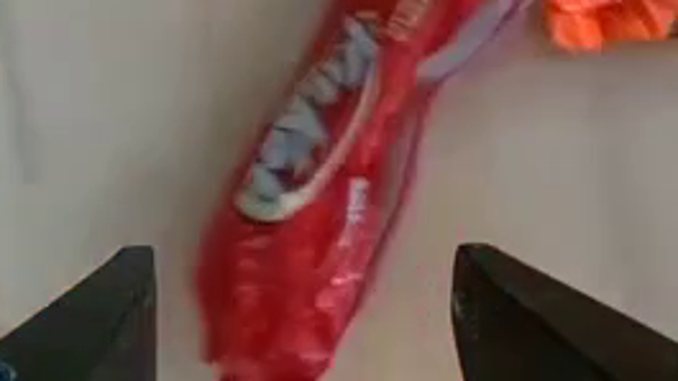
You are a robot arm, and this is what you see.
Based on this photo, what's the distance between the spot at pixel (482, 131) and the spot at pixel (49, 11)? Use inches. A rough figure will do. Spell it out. Three inches.
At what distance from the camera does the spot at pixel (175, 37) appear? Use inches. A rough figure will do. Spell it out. Five inches.
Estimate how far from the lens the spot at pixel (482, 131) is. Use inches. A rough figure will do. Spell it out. Six inches.
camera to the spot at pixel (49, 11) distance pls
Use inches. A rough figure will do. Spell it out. Five inches.
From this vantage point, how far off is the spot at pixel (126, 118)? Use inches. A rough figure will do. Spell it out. Five inches.
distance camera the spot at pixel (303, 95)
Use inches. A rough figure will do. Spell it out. Five inches.
